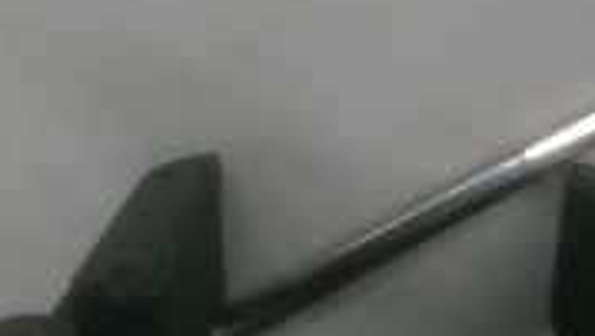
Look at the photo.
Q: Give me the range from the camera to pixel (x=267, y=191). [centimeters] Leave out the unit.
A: 10.6
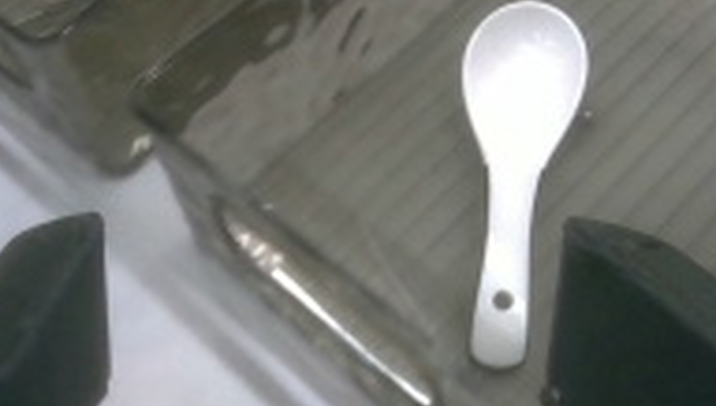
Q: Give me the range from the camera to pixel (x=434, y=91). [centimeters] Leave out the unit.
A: 31.8
